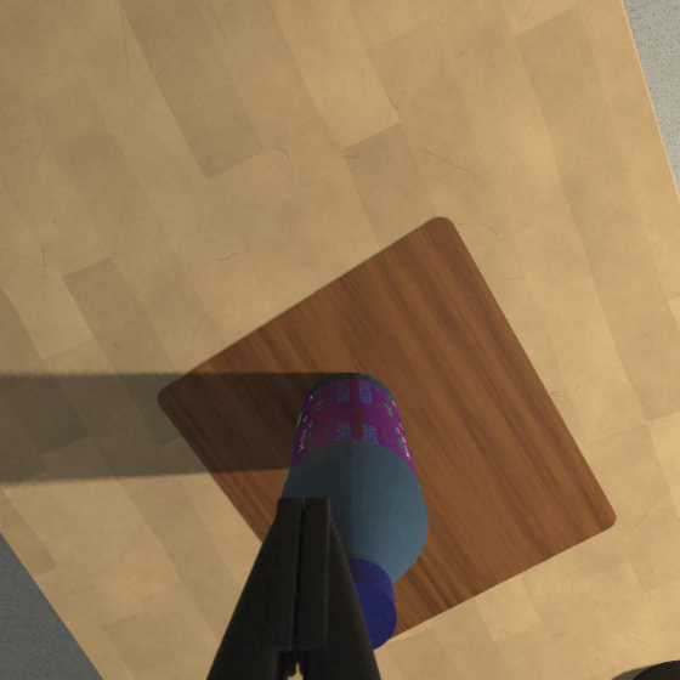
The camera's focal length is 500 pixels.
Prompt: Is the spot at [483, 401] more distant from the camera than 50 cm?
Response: No

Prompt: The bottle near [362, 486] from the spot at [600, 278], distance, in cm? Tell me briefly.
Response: Straight line: 22.3 cm.

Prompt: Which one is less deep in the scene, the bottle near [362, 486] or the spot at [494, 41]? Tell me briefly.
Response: The bottle near [362, 486] is closer.

